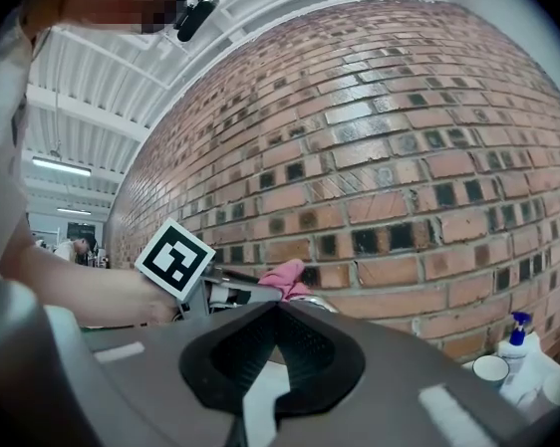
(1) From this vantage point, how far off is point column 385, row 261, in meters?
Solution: 0.241 meters.
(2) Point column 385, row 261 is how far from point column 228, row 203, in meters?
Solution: 0.420 meters.
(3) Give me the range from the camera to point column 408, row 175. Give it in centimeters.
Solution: 23.6 centimeters.
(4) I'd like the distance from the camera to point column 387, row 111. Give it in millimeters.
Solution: 260 millimeters.
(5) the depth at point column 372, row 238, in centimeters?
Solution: 25.7 centimeters.
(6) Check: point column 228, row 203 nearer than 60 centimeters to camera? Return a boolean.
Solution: True
